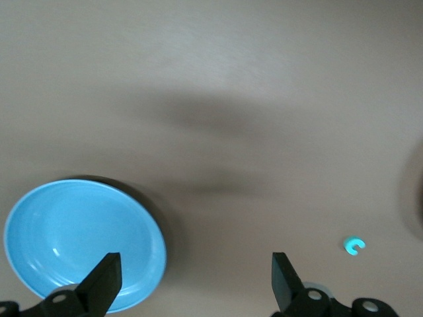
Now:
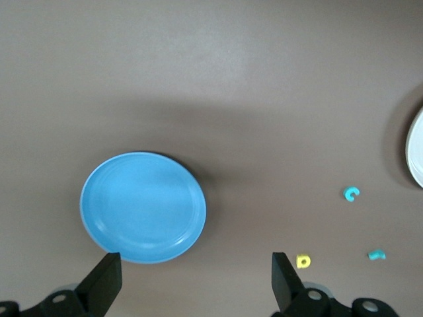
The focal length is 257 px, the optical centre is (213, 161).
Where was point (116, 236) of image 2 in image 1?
[56, 277]
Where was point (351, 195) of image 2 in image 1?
[354, 247]
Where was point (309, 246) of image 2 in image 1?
hidden
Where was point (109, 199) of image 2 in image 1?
[48, 232]
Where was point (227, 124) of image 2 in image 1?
[202, 150]
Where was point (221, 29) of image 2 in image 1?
[199, 27]
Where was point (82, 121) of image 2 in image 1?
[16, 132]
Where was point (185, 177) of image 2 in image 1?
[143, 212]
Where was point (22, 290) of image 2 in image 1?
out of view
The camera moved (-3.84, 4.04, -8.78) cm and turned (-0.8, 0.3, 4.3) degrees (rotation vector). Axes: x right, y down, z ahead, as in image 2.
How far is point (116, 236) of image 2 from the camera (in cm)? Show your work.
Match in image 1: (56, 277)
Lens distortion: small
With the camera's turn undone = (56, 277) rotated by (0.8, -0.3, -4.3) degrees = (64, 284)
Shift in x = 64 - 116 = -52 px
Pixels from centre = 64 - 213 = -149 px
Depth = (focal length * move right - pixels from centre * move ahead) / shift = (257 * (-3.84) - (-149) * (-8.78)) / (-52) = (-986.88 - 1308.22) / (-52) = -2295.1 / (-52) = 44.1 cm
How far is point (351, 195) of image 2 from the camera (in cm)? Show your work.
Match in image 1: (354, 247)
Lens distortion: small
With the camera's turn undone = (354, 247) rotated by (0.8, -0.3, -4.3) degrees = (358, 232)
Shift in y = 232 - 195 = 37 px
Pixels from centre = 232 - 161 = 71 px
Depth = (focal length * move down - pixels from centre * move ahead) / shift = (257 * 4.04 - 71 * (-8.78)) / 37 = (1038.28 - (-623.38)) / 37 = 1661.66 / 37 = 44.9 cm
